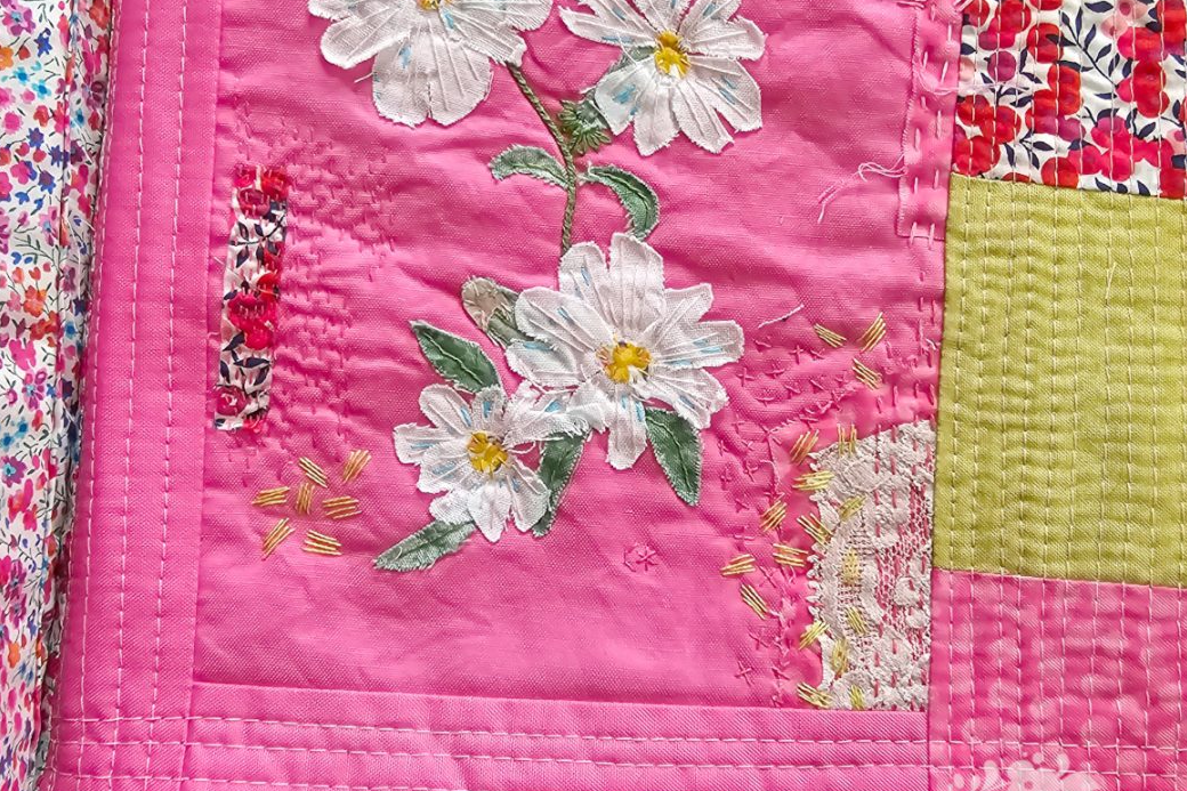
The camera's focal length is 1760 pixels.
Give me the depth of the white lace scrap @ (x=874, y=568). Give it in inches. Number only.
15.6

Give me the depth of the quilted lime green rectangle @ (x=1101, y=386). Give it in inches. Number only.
15.7

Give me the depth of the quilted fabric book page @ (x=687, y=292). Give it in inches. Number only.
15.8

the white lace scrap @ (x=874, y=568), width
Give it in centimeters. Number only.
2.7

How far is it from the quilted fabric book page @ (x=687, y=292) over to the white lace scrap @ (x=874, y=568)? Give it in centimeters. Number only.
7.6

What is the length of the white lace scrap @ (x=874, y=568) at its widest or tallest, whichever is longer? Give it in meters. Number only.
0.062

